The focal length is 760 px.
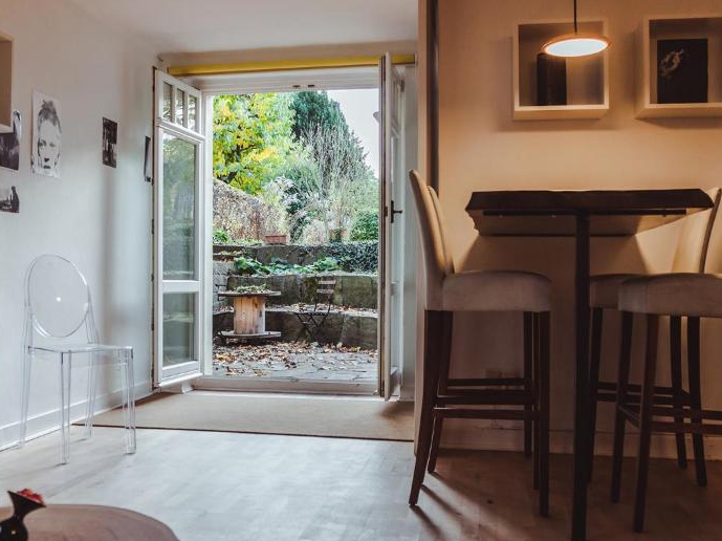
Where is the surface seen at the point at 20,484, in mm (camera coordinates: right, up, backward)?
(-1300, -818, -2791)

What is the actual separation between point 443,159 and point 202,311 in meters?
2.68

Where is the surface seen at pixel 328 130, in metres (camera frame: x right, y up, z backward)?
(-0.50, 2.09, -11.48)

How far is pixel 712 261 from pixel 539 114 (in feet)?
3.36

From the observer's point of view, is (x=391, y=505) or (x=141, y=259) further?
(x=141, y=259)

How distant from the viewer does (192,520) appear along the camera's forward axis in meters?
2.39

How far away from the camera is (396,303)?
5326 mm

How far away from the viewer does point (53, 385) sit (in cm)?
390

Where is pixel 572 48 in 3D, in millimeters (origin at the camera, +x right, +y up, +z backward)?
(841, 883, -3136)

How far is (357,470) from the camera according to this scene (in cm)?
316

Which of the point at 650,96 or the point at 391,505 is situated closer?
the point at 391,505

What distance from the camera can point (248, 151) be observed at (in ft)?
35.9

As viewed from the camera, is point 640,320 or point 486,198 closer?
point 486,198

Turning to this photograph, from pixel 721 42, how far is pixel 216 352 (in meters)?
6.50

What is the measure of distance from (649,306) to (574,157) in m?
1.36

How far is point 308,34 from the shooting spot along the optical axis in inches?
200

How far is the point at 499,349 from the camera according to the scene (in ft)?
11.8

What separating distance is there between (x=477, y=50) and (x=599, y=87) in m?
0.59

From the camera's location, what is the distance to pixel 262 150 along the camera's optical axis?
1102 cm

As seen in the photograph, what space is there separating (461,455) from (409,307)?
2001mm

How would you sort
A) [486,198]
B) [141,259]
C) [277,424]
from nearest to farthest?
[486,198] → [277,424] → [141,259]

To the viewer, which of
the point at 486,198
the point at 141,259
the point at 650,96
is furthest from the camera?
the point at 141,259

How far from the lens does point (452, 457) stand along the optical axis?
3408mm
